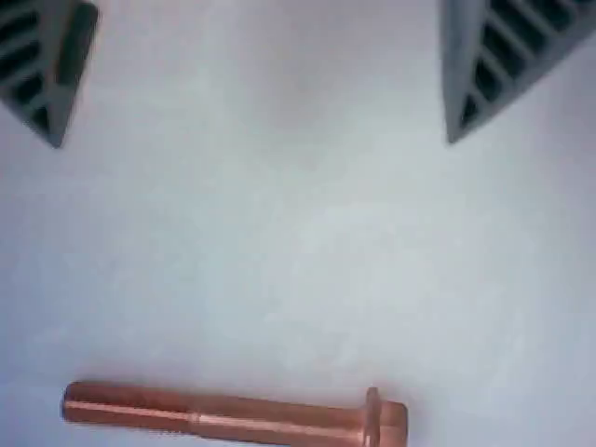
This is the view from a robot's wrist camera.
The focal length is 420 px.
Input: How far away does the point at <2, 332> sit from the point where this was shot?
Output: 169 mm
